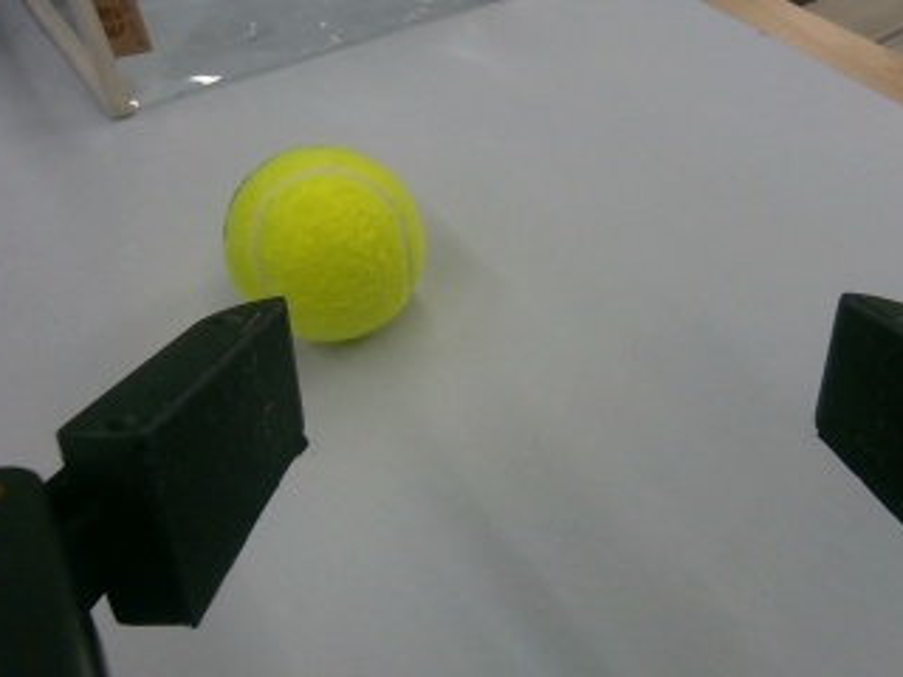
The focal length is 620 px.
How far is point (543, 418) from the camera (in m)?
0.21
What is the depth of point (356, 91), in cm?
32.8
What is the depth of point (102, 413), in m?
0.07
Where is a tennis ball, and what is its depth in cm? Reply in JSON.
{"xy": [323, 218], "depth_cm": 18.3}
